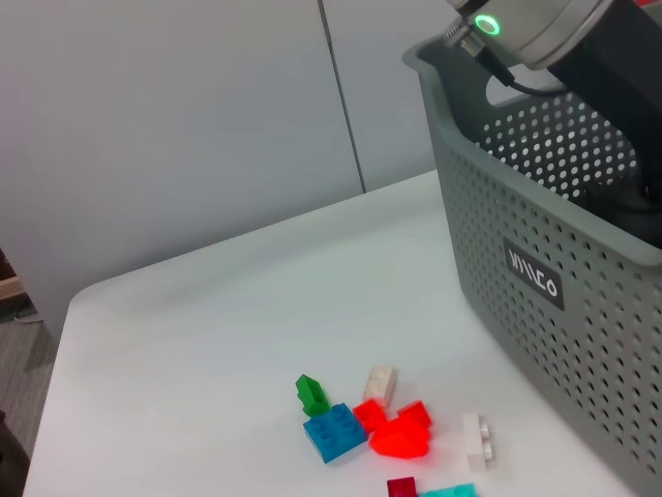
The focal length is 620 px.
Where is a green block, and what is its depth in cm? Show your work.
Position in the image: (311, 393)
Opposite edges: (302, 376), (319, 414)
Size in the image = sqrt((319 - 302)^2 + (414 - 376)^2) = 42 px
Actual size ≈ 3.0 cm
Depth = focal length * actual size / size in the image = 620 * 3.0 / 42 = 44.3 cm
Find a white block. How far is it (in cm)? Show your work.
Position in the image: (380, 383)
Opposite edges: (368, 381), (393, 388)
Size in the image = sqrt((393 - 368)^2 + (388 - 381)^2) = 26 px
Actual size ≈ 1.8 cm
Depth = focal length * actual size / size in the image = 620 * 1.8 / 26 = 42.9 cm
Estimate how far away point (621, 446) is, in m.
0.31
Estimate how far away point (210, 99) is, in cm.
65.5
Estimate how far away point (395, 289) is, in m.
0.54
